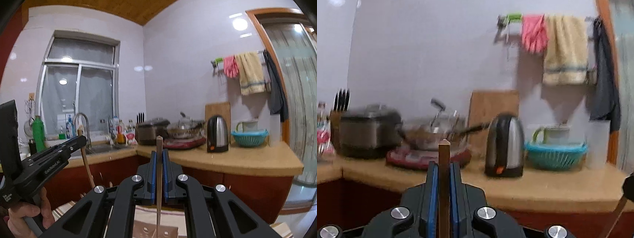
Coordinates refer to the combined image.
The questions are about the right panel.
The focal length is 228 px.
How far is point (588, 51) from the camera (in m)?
0.971
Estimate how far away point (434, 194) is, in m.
0.090
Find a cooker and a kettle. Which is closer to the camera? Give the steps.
Cooker: pixel (402, 158), depth ≈ 86.7 cm
Kettle: pixel (505, 146), depth ≈ 75.2 cm
Compare the depths: 75.2 < 86.7
Closer: kettle
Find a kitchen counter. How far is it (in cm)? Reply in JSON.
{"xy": [555, 184], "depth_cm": 66.7}
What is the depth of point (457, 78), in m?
1.272
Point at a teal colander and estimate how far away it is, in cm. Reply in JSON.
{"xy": [557, 155], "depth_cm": 80.3}
